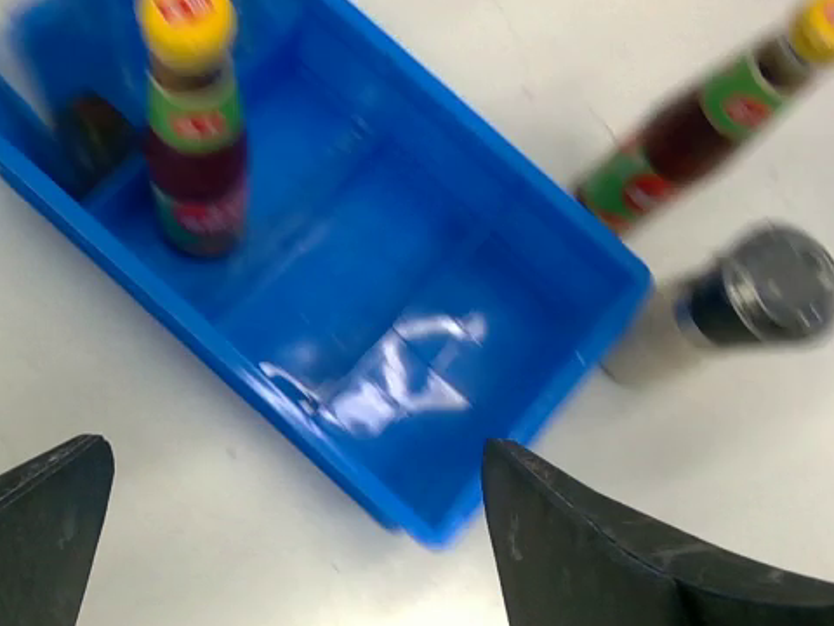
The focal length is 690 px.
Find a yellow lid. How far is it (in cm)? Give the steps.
Location: (185, 13)
Edge pixels: (145, 32), (229, 1)
Size in pixels = sqrt((229 - 145)^2 + (32 - 1)^2) = 90 px
Physical size ≈ 3.4 cm
Depth = focal length * physical size / size in pixels = 690 * 3.4 / 90 = 26.1 cm
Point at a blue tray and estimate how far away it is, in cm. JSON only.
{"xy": [417, 298], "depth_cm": 43.3}
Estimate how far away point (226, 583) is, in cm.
39.1
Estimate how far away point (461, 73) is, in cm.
47.2
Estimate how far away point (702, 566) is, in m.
0.08
